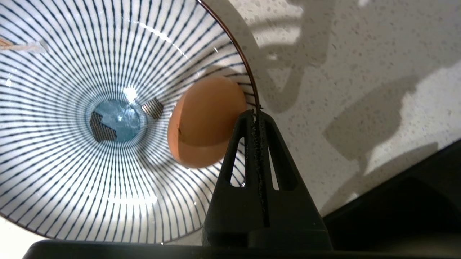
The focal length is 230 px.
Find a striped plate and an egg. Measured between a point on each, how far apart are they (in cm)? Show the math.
Striped plate: at (53, 180), depth ≈ 16.3 cm
Egg: at (205, 122), depth ≈ 12.6 cm
Difference in the image plane ≈ 11.9 cm
Depth difference = 16.3 - 12.6 = 3.7 cm
Distance = √(difference in the image plane² + depth difference²) = √(11.9² + 3.7²) = 12.5 cm
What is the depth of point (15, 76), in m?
0.137
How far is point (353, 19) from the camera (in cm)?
15.4
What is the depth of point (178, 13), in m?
0.129
